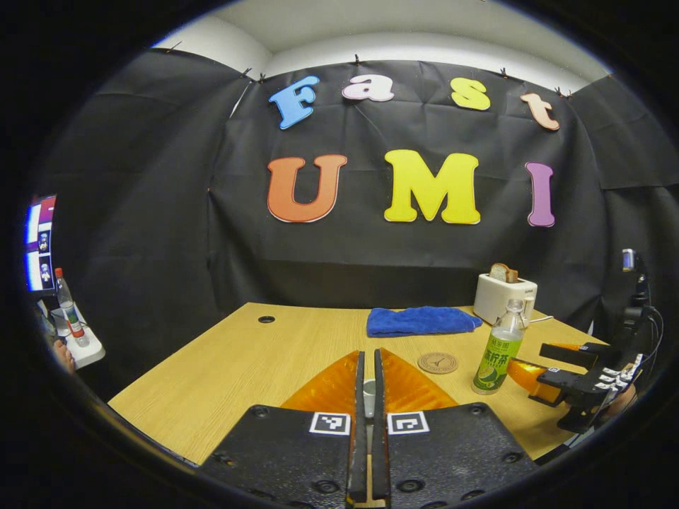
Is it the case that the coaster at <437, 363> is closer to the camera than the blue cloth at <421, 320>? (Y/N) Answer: Y
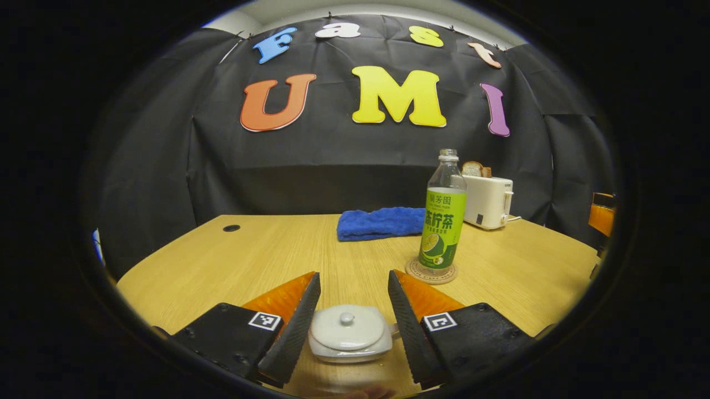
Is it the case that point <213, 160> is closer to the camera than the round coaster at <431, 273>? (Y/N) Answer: N
